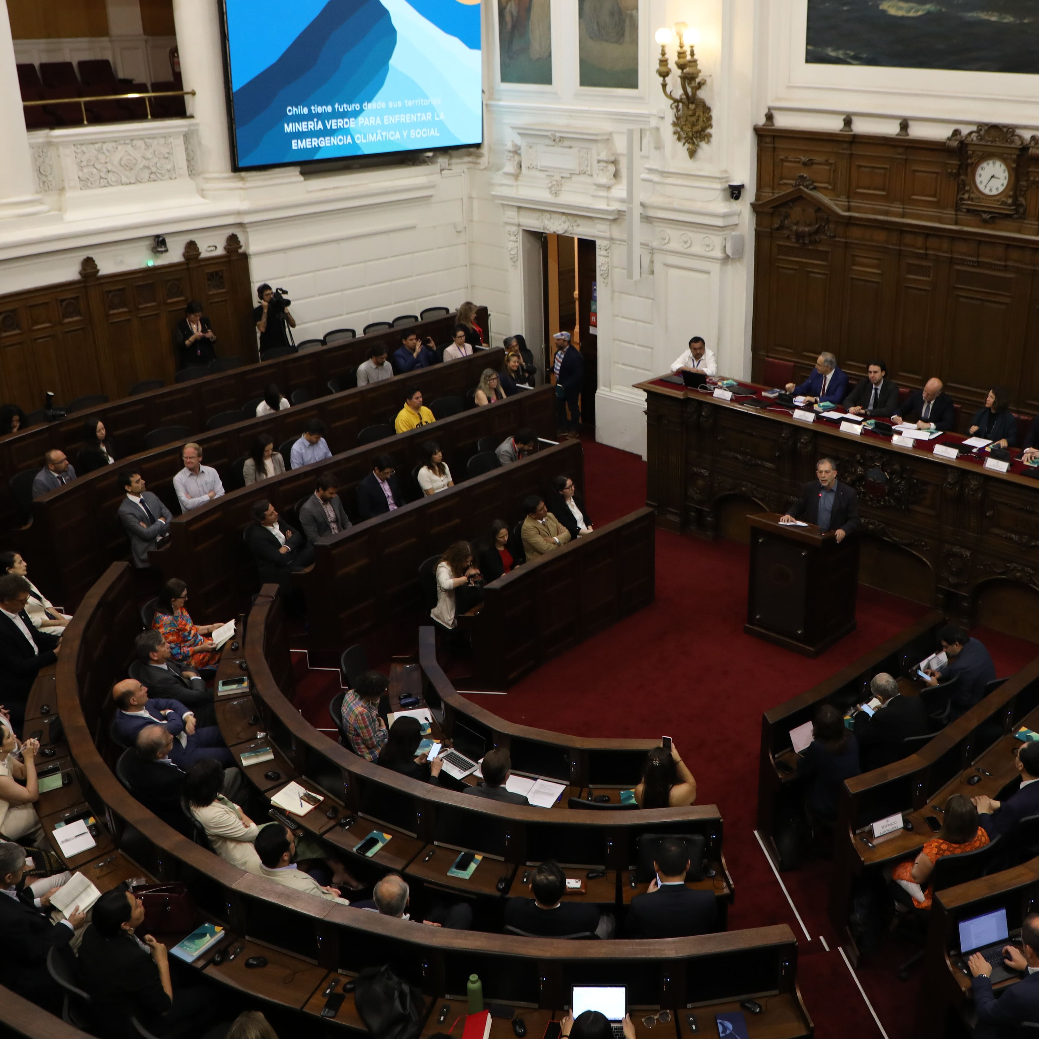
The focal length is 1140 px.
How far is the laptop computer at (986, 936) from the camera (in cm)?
509.0
